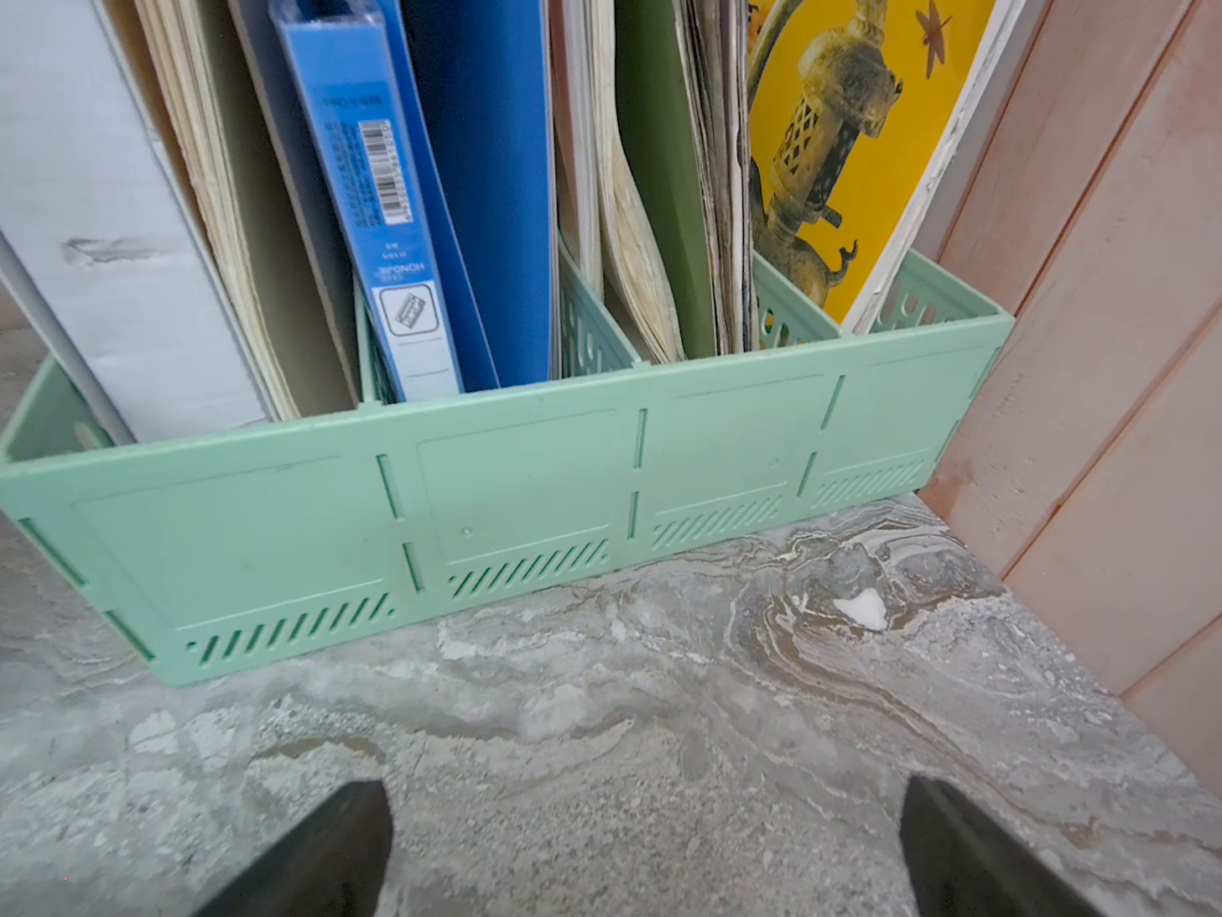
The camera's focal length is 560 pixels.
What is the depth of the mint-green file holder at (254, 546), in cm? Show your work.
True size ≈ 32.5 cm
Edges: (27, 538), (994, 358)
Size in the image = √((994 − 27)² + (538 − 358)²) = 984 px
Depth = focal length × true size / size in the image = 560 × 32.5 / 984 = 18.5 cm
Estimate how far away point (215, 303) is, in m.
0.167
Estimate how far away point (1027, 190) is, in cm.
26.8
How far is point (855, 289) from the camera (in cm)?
26.0
